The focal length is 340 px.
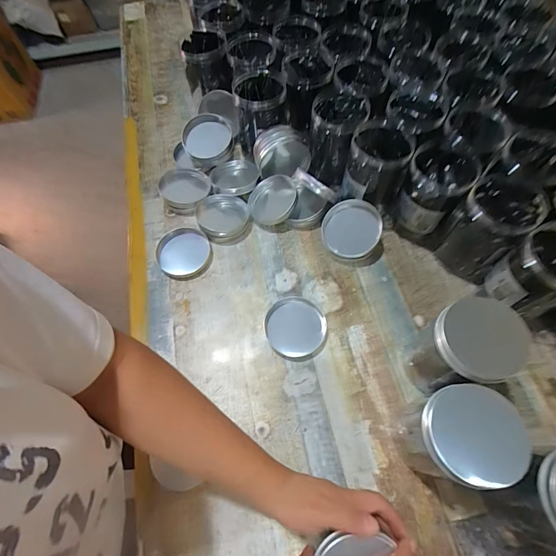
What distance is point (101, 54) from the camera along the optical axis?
177.1 centimetres

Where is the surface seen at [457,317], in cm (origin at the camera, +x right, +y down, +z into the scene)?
(20.9, 4.6, 39.9)

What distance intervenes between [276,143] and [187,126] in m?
0.21

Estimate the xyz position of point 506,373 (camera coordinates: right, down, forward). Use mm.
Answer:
(247, 104, 371)

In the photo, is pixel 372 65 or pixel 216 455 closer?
pixel 216 455

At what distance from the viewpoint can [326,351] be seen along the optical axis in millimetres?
527

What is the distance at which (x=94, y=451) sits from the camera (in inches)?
10.77

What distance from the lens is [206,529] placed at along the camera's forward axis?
16.93 inches

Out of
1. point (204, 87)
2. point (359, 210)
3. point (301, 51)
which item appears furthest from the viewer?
point (204, 87)

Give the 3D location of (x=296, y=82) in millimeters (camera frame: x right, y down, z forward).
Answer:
(33, -348, 605)

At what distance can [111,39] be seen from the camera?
168.6cm

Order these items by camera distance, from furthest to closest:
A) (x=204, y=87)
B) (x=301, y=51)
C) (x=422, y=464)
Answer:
(x=204, y=87) → (x=301, y=51) → (x=422, y=464)

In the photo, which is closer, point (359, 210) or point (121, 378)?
point (121, 378)

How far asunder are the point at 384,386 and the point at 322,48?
61.6cm

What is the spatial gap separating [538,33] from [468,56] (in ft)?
0.44

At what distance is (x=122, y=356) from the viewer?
310 mm

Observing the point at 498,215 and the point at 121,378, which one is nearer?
the point at 121,378

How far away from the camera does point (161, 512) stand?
0.44 m

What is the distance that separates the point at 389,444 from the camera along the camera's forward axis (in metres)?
0.47

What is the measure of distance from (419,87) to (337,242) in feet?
0.95

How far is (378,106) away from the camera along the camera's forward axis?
1.897ft

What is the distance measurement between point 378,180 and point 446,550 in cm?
50.6

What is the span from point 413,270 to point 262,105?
37.8cm
